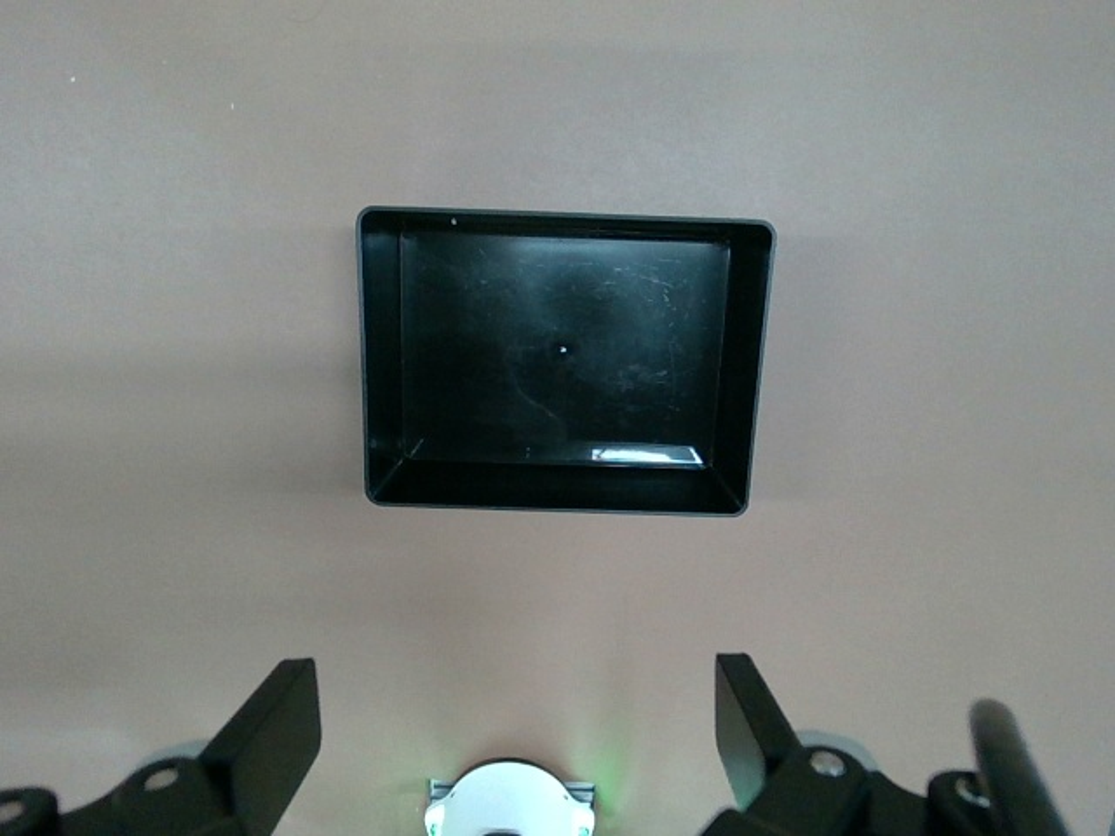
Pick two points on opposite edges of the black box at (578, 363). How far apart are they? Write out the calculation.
Real size ≈ 32.9 cm
Opposite edges: (363, 355), (758, 370)
Size in the image = sqrt((758 - 363)^2 + (370 - 355)^2) = 395 px
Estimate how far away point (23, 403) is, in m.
0.648
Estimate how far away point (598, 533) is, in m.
0.677
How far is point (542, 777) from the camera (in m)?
0.738
